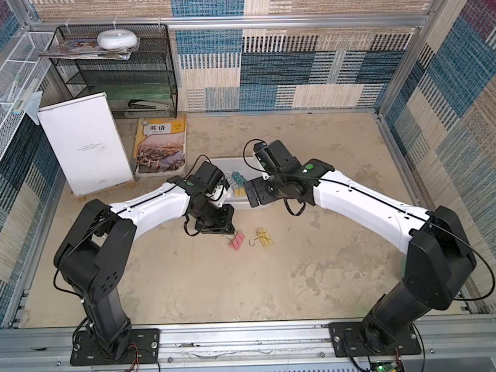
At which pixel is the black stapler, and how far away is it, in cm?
(136, 103), 112.4 cm
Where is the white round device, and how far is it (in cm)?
(118, 39), 87.7 cm
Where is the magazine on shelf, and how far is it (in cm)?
(89, 49), 91.7 cm
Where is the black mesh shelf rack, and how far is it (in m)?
(141, 86), 1.115 m
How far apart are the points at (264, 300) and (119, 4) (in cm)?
90.5
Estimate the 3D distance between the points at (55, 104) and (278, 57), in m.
0.710
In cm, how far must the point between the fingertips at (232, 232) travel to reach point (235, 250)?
5.0
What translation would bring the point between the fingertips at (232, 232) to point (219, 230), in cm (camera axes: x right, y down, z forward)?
-3.6, -2.6, -7.3
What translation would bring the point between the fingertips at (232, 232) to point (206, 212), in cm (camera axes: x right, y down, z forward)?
-6.9, -8.0, -10.9
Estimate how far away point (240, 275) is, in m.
0.863
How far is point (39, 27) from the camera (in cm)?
94.2
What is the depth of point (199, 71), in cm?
113.4
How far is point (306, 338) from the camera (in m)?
0.768
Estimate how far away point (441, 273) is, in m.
0.445
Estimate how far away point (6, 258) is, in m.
0.849
